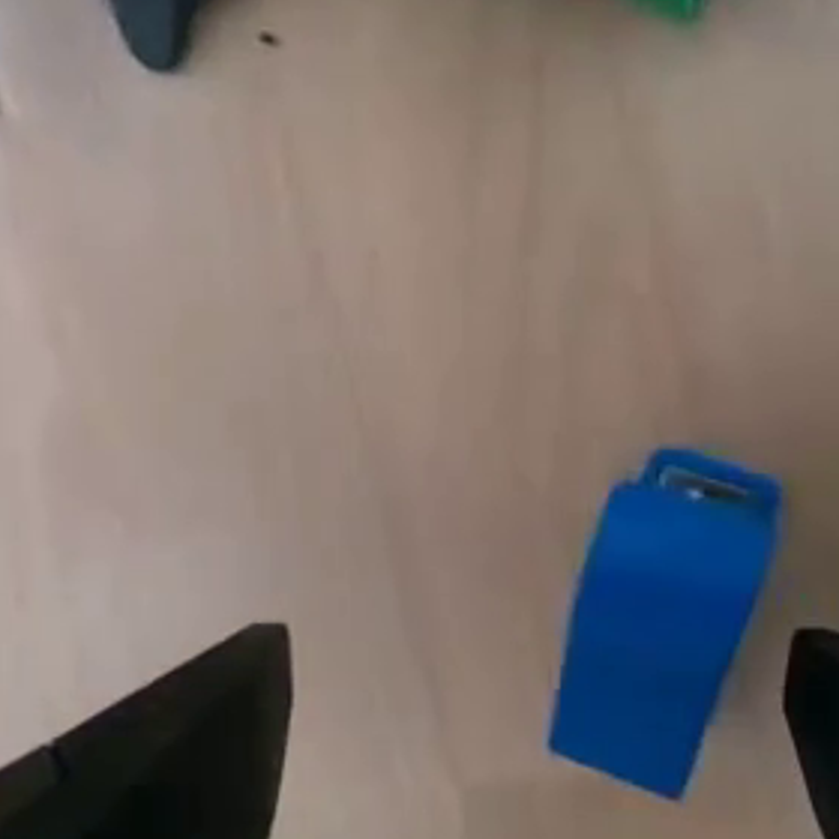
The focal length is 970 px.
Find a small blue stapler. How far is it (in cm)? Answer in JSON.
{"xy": [663, 621], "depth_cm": 10.5}
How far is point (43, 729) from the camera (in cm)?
16.8
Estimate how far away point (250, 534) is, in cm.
14.4
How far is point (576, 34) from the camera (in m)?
0.112
